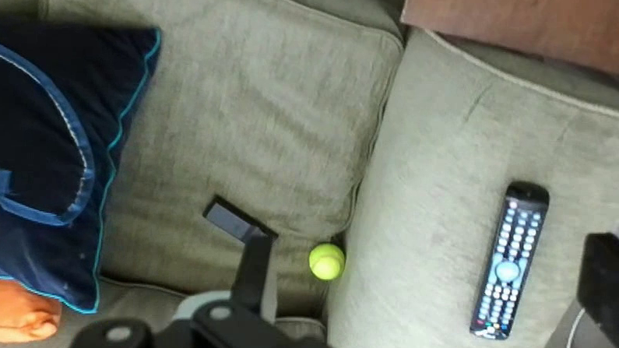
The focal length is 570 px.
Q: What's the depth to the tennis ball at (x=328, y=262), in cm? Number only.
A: 100.4
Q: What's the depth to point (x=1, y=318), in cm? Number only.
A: 88.8
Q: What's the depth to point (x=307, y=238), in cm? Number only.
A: 102.2
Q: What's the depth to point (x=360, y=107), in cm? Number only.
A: 92.6
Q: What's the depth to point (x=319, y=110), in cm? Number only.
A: 92.9
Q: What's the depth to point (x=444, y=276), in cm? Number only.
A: 72.7
